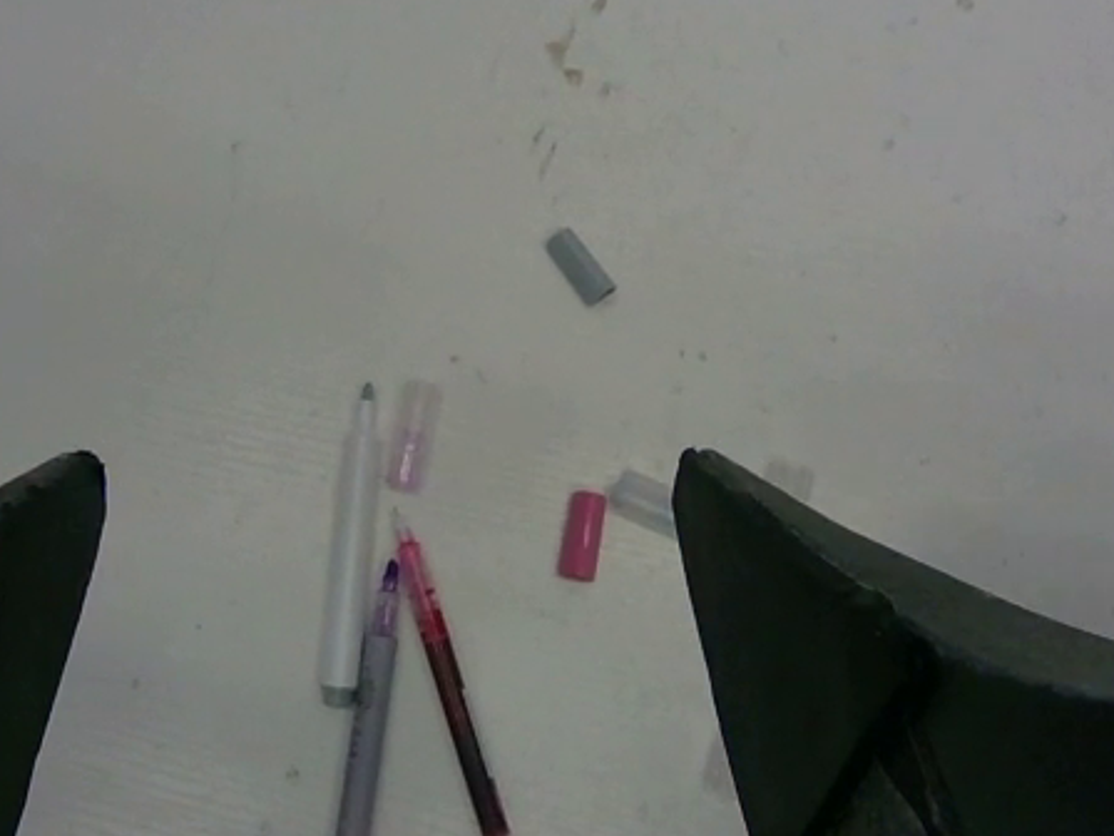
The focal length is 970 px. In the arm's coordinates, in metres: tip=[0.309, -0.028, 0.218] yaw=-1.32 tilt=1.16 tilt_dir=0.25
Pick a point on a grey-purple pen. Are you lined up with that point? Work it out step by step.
Grey-purple pen: pixel (366, 730)
Where the gripper would land if it went straight down: (417, 561)
Gap right in the picture ≈ -0.016 m
Gap up in the picture ≈ -0.055 m
Picture right, in the arm's axes = (cos(yaw), sin(yaw)) = (cos(-1.32), sin(-1.32)) = (0.248, -0.969)
Picture up, in the arm's axes = (-sin(yaw), cos(yaw)) = (0.969, 0.248)
Move = gap right × picture right + gap up × picture up = -0.016 × (0.248, -0.969) + (-0.055) × (0.969, 0.248) = (-0.057, 0.002) m
Target = tip + move = (0.309, -0.028) + (-0.057, 0.002) = (0.252, -0.026) m
Distance to move = √((-0.057)² + 0.002²) = 0.057 m
Lined up (within 0.02 m)? 0.057 ≥ 0.02, so no
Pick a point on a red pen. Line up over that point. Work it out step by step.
Red pen: pixel (453, 705)
Where the gripper would land if it went straight down: (417, 561)
Gap right in the picture ≈ 0.013 m
Gap up in the picture ≈ -0.047 m
Picture right, in the arm's axes = (cos(yaw), sin(yaw)) = (cos(-1.32), sin(-1.32)) = (0.248, -0.969)
Picture up, in the arm's axes = (-sin(yaw), cos(yaw)) = (0.969, 0.248)
Move = gap right × picture right + gap up × picture up = 0.013 × (0.248, -0.969) + (-0.047) × (0.969, 0.248) = (-0.042, -0.024) m
Target = tip + move = (0.309, -0.028) + (-0.042, -0.024) = (0.267, -0.052) m
Distance to move = √((-0.042)² + (-0.024)²) = 0.048 m
Lined up before moving (within 0.02 m)? 0.048 ≥ 0.02, so no
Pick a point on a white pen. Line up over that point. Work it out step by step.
White pen: pixel (351, 551)
Where the gripper would land if it went straight down: (417, 561)
Gap right in the picture ≈ -0.023 m
Gap up in the picture ≈ 0.004 m
Picture right, in the arm's axes = (cos(yaw), sin(yaw)) = (cos(-1.32), sin(-1.32)) = (0.248, -0.969)
Picture up, in the arm's axes = (-sin(yaw), cos(yaw)) = (0.969, 0.248)
Move = gap right × picture right + gap up × picture up = -0.023 × (0.248, -0.969) + 0.004 × (0.969, 0.248) = (-0.002, 0.023) m
Target = tip + move = (0.309, -0.028) + (-0.002, 0.023) = (0.307, -0.005) m
Distance to move = √((-0.002)² + 0.023²) = 0.023 m
Lined up before moving (within 0.02 m)? 0.023 ≥ 0.02, so no
